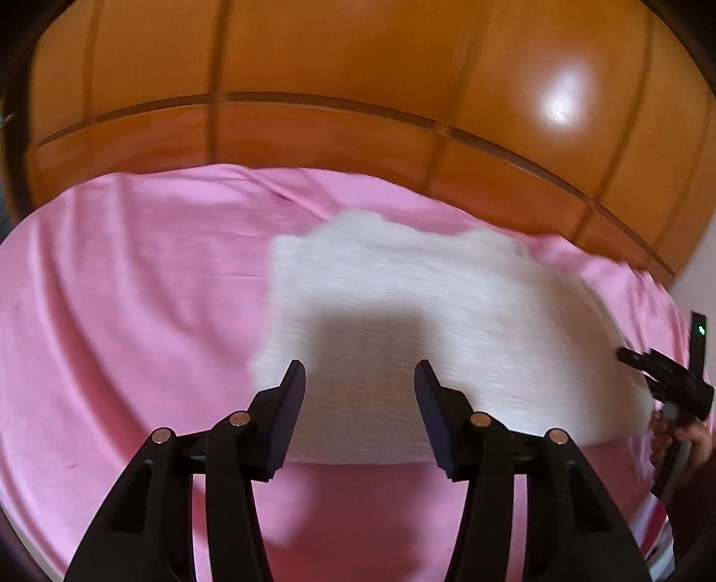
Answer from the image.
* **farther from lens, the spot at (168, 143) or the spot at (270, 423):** The spot at (168, 143).
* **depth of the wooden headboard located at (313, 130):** 38.5 centimeters.
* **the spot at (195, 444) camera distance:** 6.8 centimeters.
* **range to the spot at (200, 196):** 31.4 centimeters.
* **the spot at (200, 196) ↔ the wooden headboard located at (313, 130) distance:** 20.8 centimeters.
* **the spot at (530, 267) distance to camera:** 31.2 centimeters.
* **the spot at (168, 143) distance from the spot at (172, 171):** 7.0 centimeters.
